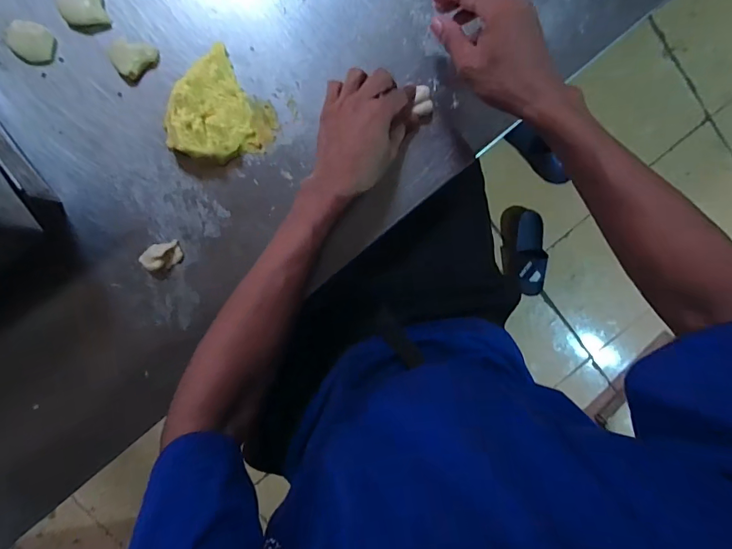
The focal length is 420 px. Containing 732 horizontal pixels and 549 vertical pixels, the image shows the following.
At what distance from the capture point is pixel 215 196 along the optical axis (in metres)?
0.477

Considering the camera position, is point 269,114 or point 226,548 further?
point 269,114

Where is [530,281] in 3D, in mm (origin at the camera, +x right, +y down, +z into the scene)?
(555, 22, 1407)

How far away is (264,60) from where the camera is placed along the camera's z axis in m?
0.469

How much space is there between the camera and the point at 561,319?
1463mm

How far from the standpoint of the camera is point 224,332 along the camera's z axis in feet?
1.219

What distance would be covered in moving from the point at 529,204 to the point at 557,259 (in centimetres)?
20.7

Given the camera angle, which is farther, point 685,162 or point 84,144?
point 685,162

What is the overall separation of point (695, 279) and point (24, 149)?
665 mm

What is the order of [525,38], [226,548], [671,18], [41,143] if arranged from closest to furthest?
[226,548], [525,38], [41,143], [671,18]

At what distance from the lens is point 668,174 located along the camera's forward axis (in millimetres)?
1494

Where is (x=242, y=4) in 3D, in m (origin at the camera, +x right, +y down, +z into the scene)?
(-0.137, -0.299, 0.462)

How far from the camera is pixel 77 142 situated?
459 millimetres

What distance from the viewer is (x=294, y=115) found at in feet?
1.559

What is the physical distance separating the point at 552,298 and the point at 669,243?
3.820 ft

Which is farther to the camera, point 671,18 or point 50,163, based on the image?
point 671,18

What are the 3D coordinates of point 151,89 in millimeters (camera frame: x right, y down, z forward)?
(-238, -205, 462)

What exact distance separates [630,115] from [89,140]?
1680 millimetres

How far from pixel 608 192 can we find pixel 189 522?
421 mm

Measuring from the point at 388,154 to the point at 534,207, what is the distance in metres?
1.071

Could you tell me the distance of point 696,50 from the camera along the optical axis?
1.420 m

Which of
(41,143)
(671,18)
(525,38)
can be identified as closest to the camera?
(525,38)

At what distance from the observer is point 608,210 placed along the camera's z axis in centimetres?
38.3
